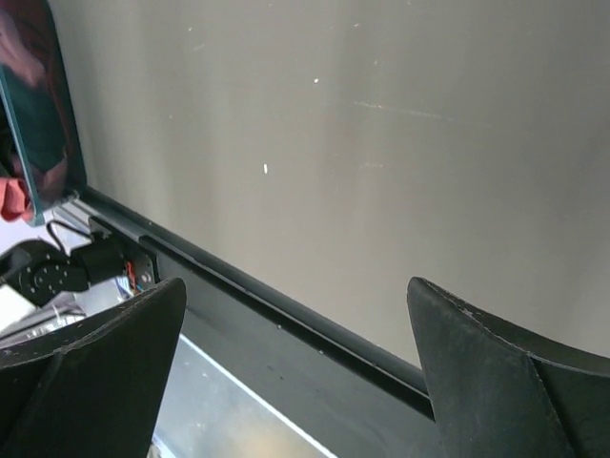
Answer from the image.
1. Estimate the distance between the camera and point (503, 48). Tell me briefly.
About 18.6 centimetres.
2. Compare the depth of point (504, 197) and point (38, 234); which is closer to the camera? Answer in a sentence.
The nearer one is point (504, 197).
3. Please report the distance between the lens and point (421, 255). Tell me briefly.
Estimated at 25.2 centimetres.
4. Of point (400, 313) and point (168, 76), which is a longer way from the camera? Answer in a sentence.
That's point (168, 76).
5. Work out how far point (376, 34) is from the camera's viewpoint. Tell me briefly.
Depth: 22.6 centimetres.
6. Taking depth into account, what's the distance between point (504, 197) and point (421, 255)? Tell me briefly.
6.6 centimetres
